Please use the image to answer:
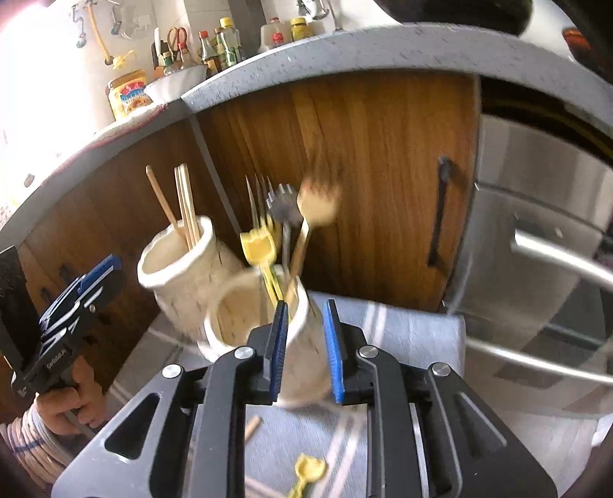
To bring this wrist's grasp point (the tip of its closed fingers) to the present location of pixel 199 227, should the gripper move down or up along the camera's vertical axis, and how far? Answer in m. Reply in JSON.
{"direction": "up", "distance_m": 0.058}

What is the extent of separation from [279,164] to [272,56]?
173 mm

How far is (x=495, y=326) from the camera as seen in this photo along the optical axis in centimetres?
27.3

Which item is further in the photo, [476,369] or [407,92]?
[476,369]

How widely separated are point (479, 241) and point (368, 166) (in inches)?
6.54

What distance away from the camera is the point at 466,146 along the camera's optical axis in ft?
0.573

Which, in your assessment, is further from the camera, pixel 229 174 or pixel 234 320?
pixel 229 174

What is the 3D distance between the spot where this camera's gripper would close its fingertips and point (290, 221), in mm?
66

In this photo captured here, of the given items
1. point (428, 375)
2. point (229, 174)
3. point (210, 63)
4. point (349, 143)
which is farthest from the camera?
point (210, 63)

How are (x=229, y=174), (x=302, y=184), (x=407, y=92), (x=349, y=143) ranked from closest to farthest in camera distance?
(x=407, y=92), (x=349, y=143), (x=302, y=184), (x=229, y=174)

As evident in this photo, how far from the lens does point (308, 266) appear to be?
488 mm

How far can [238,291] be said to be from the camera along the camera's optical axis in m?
0.185

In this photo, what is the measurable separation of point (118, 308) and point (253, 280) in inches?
14.46

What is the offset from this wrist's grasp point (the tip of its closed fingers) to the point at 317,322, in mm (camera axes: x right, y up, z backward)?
(9, -15, -37)

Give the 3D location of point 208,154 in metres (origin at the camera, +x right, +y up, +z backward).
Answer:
(-0.197, 0.202, -0.432)

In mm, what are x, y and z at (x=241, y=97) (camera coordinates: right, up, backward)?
(-92, 230, -290)

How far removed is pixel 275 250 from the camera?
0.558 feet

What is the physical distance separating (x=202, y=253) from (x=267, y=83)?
0.210 meters

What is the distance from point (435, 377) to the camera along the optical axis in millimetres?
58

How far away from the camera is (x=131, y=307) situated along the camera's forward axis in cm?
37.1

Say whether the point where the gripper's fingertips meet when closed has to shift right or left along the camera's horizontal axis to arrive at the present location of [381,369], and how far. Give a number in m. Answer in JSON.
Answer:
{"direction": "right", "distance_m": 0.023}

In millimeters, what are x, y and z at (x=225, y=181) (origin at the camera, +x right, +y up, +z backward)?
(-163, 148, -463)

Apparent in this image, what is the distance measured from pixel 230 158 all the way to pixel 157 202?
0.165m

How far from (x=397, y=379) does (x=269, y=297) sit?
135 mm

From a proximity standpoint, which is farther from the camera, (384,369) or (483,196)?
(483,196)

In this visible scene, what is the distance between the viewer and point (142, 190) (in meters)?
0.347

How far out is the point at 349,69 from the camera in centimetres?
16.9
